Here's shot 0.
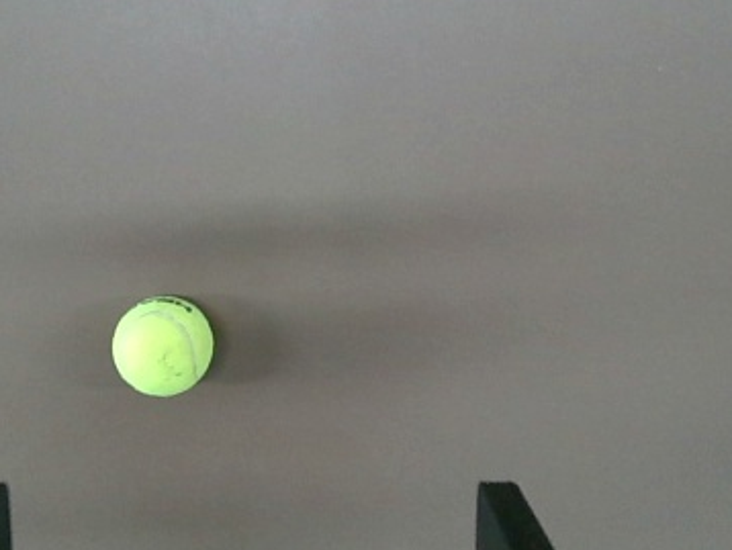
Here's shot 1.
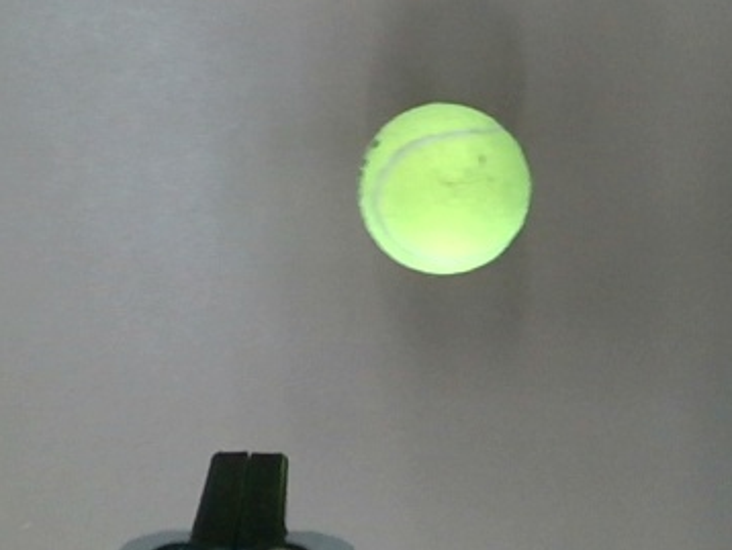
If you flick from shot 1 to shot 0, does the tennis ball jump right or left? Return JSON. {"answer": "left"}
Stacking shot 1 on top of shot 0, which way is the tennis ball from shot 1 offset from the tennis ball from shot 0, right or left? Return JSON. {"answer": "right"}
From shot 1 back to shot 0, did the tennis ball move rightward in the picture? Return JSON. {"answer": "no"}
